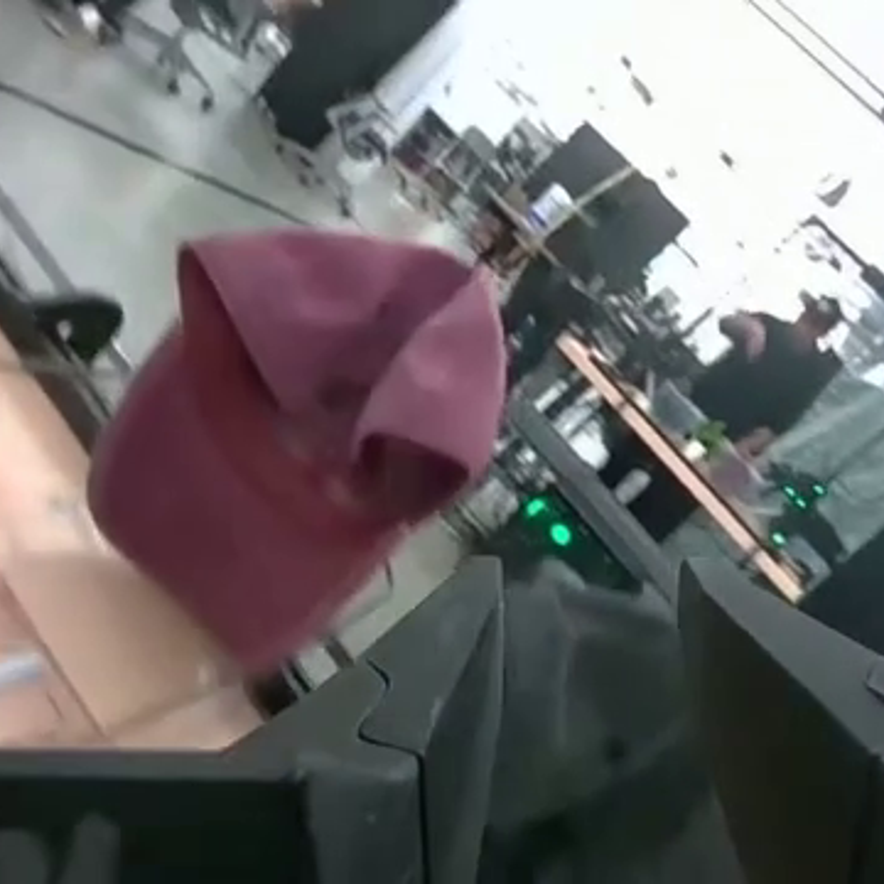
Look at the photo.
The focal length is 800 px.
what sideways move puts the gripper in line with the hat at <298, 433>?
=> Best guess: 12.4 cm to the left.
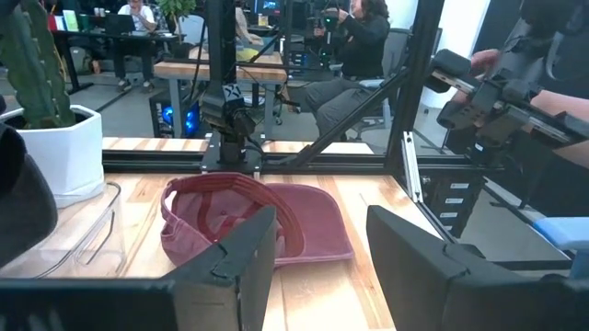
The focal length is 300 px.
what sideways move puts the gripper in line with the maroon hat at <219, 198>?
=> Best guess: 13.8 cm to the left.
